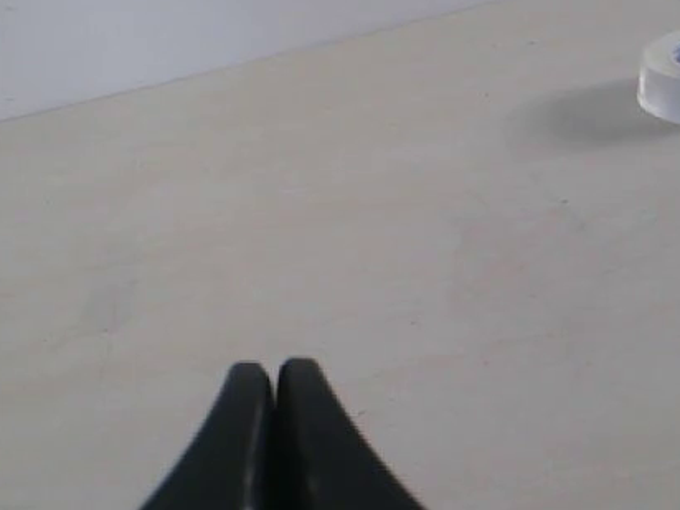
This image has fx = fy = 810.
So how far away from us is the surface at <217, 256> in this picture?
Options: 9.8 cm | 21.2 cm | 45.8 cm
45.8 cm
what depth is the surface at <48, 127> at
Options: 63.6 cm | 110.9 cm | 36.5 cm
63.6 cm
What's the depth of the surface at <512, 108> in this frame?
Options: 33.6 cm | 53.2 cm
53.2 cm
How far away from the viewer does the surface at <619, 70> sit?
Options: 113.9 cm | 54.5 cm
54.5 cm
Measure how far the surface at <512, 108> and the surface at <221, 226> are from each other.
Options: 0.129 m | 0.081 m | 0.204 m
0.204 m
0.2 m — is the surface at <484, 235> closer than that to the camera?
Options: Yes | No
No
